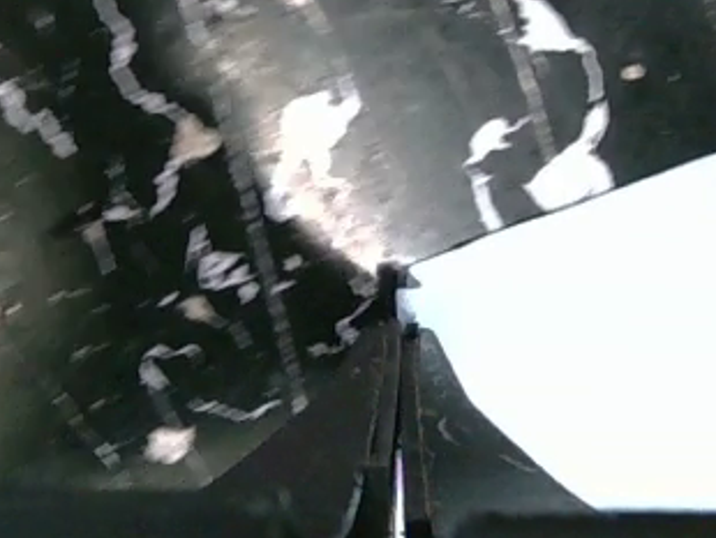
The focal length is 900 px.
camera-to-surface at (21, 423) distance - 0.141 meters
camera-to-surface at (336, 229) distance - 0.146 meters
camera-to-surface at (340, 195) distance - 0.145 meters
camera-to-surface at (250, 15) distance - 0.133 meters
camera-to-surface at (114, 220) distance - 0.136 meters
camera-to-surface at (435, 405) distance - 0.108 meters
range to the surface at (155, 8) - 0.129 meters
estimated 3D distance, the surface at (114, 220) to the surface at (340, 195) - 0.035 meters
